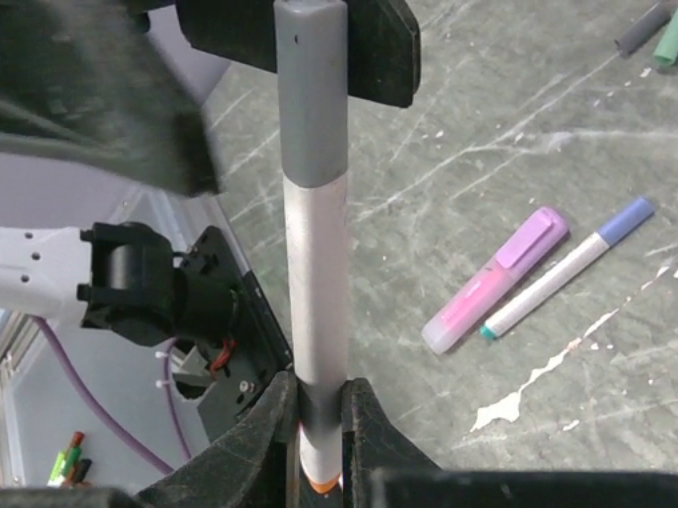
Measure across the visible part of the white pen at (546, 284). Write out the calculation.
Real span ≈ 12.1 cm
Endpoints: (484, 335), (649, 202)
Span in pixels = √((649 - 484)² + (335 - 202)²) = 212 px
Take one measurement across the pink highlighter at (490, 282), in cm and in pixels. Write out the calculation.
Real span ≈ 11.7 cm
Endpoints: (428, 345), (558, 215)
Span in pixels = √((558 - 428)² + (345 - 215)²) = 184 px
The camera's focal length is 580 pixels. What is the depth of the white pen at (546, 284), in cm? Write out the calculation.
Depth = focal length · real span / span in pixels = 580 · 12.1 / 212 = 33.1 cm
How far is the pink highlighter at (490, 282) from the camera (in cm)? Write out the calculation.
Depth = focal length · real span / span in pixels = 580 · 11.7 / 184 = 36.9 cm
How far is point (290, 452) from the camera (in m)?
0.112
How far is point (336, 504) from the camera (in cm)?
43.1
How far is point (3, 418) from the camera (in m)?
0.891
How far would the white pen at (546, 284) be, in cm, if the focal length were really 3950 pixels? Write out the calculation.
Depth = focal length · real span / span in pixels = 3950 · 12.1 / 212 = 225.4 cm
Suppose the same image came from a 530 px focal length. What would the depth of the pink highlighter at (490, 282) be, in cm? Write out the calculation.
Depth = focal length · real span / span in pixels = 530 · 11.7 / 184 = 33.7 cm
